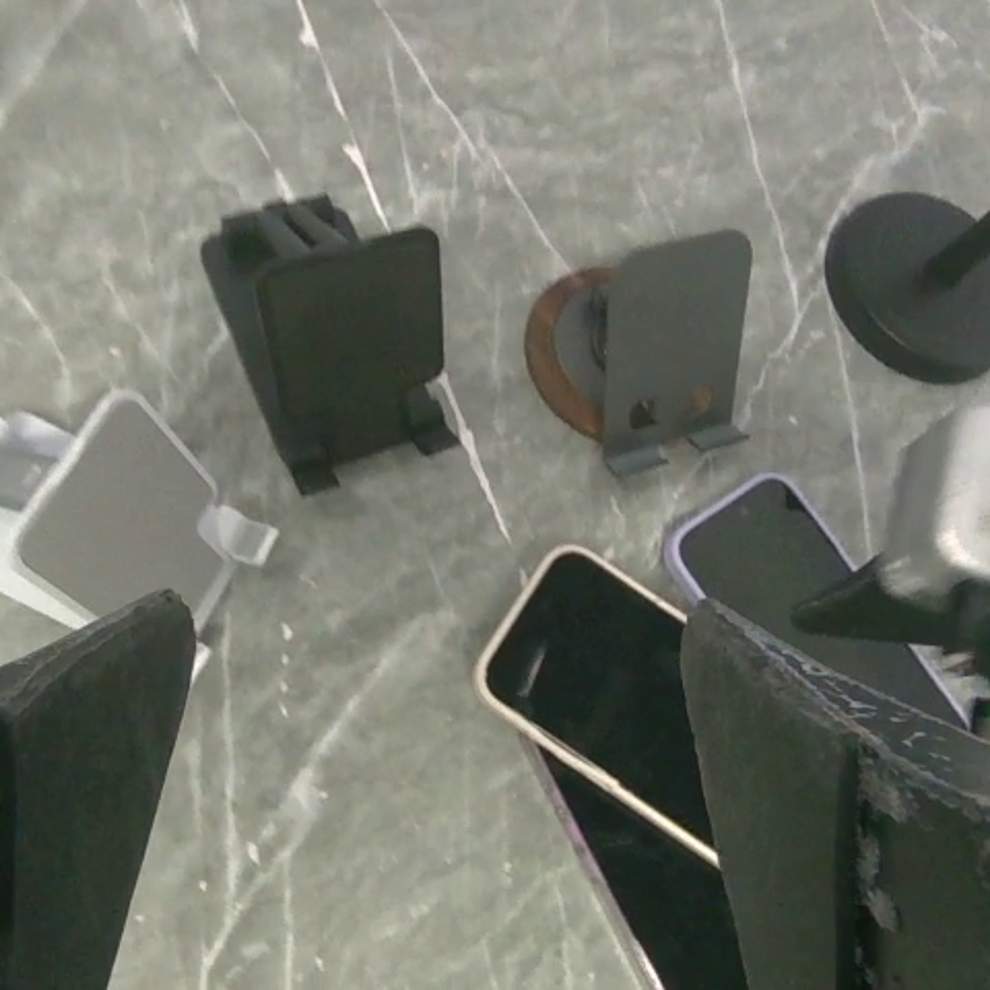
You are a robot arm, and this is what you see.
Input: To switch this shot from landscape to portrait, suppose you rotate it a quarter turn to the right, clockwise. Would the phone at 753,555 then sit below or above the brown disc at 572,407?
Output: below
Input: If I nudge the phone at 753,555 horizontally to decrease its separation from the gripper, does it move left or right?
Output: left
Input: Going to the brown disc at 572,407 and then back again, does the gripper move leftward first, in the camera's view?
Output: no
